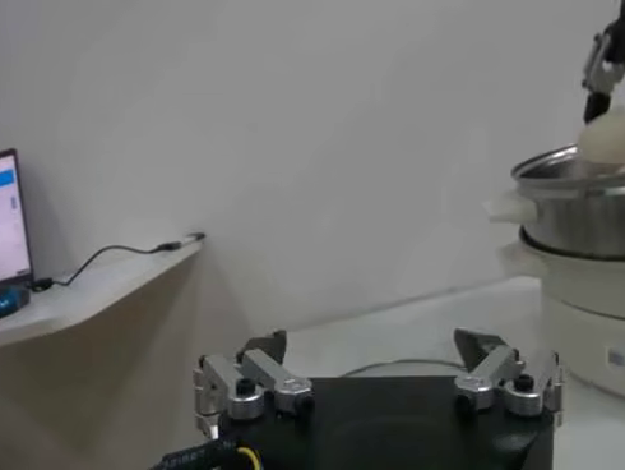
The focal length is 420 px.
Hey, how wide's the handle seen at column 512, row 210? I need it in cm. Tell me briefly.
5.4cm

Checking: how far is the handle seen at column 512, row 210 from my camera right now? I need it in cm. Tell me briefly.
Close to 42.7cm.

